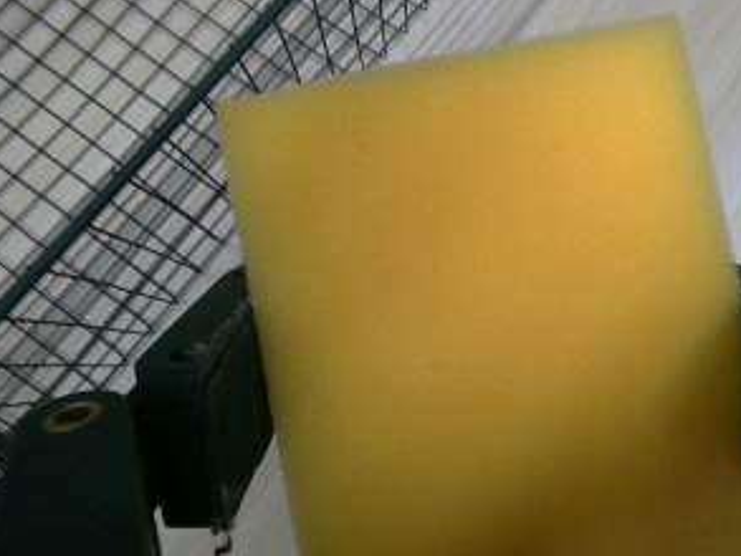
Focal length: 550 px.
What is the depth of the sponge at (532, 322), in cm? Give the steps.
True span ≈ 6.8 cm
Endpoints: (270, 372), (737, 283)
Span in the image = √((737 - 270)² + (372 - 283)²) = 475 px
Depth = focal length · true span / span in the image = 550 · 6.8 / 475 = 7.9 cm
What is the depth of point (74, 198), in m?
0.198
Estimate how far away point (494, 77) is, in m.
0.073
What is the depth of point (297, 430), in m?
0.077
